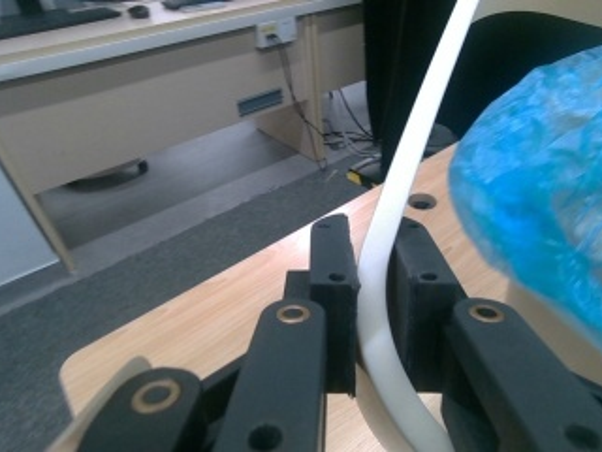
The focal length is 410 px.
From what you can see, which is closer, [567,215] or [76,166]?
[567,215]

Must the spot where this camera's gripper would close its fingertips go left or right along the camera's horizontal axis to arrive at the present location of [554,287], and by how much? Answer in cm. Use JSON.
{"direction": "right", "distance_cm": 10.8}

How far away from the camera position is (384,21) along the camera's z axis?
4.710ft

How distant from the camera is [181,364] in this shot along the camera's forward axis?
0.46 meters

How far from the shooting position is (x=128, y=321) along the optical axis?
129.5 centimetres

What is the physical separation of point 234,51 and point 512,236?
1.47 meters

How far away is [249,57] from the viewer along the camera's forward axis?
153.5cm

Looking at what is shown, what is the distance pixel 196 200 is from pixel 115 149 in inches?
17.34

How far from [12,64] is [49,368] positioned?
833 millimetres

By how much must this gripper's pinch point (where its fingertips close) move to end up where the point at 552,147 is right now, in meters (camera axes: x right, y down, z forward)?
(0.116, -0.048, 0.093)

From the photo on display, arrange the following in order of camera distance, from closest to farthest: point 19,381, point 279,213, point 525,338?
point 525,338 < point 19,381 < point 279,213

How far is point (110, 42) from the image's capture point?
1.23 m

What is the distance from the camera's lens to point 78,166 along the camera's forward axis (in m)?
1.38

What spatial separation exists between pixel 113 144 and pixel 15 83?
31.1 cm

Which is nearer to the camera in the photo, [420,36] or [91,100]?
[91,100]

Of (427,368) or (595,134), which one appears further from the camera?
(595,134)

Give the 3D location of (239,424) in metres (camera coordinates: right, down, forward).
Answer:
(-0.007, 0.024, 0.050)

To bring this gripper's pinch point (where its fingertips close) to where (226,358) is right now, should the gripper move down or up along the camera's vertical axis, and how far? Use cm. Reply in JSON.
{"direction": "down", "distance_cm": 14.1}

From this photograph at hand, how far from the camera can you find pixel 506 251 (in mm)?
209

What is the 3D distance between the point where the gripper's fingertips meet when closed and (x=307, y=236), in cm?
50.8

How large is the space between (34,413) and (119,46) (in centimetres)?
103.9

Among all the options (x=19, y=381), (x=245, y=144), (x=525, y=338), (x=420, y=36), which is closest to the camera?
(x=525, y=338)

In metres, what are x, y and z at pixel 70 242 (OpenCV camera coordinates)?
(-0.892, 0.062, 1.629)

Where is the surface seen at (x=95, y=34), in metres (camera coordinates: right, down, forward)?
(-0.615, -0.572, 1.250)

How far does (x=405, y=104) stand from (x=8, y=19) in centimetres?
137.9

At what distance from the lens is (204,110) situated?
1.53 metres

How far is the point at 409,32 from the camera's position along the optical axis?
1.43m
